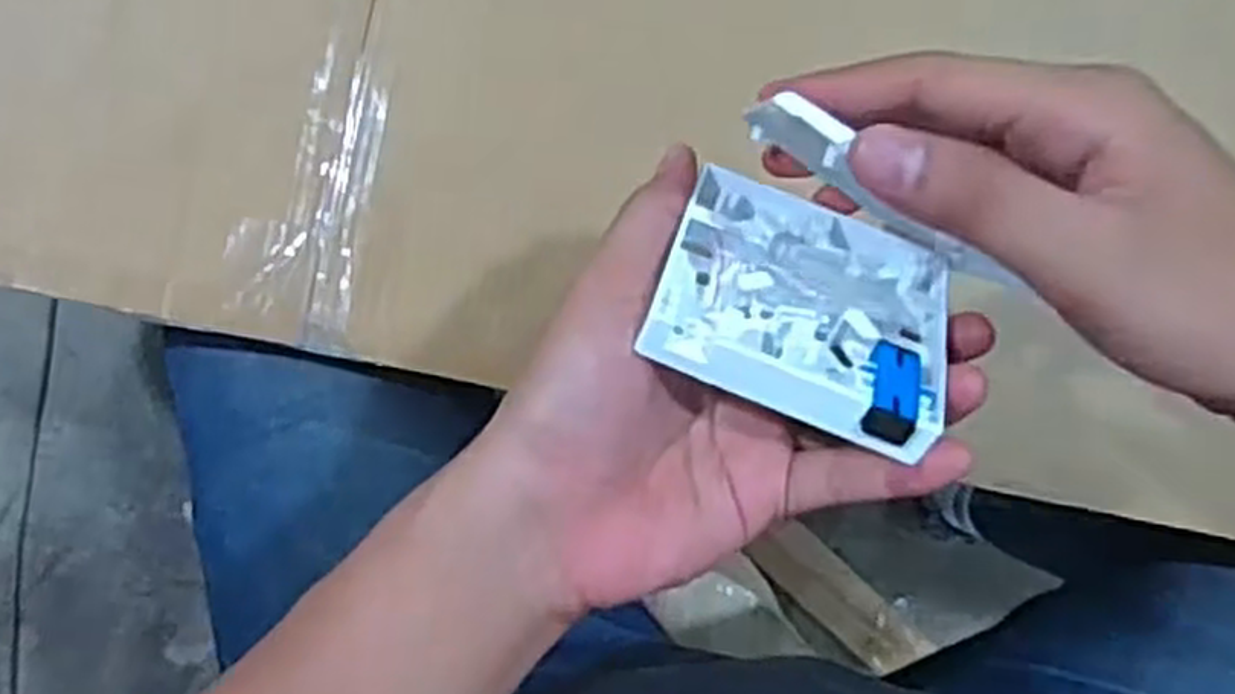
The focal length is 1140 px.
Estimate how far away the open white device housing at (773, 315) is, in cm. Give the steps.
Opposite edges: (664, 260), (946, 368)
Physical span: about 9.3 cm
Span in the image = sqrt((946 - 664)^2 + (368 - 260)^2) = 302 px
Depth = focal length * physical span / span in the image = 1140 * 9.3 / 302 = 35.1 cm
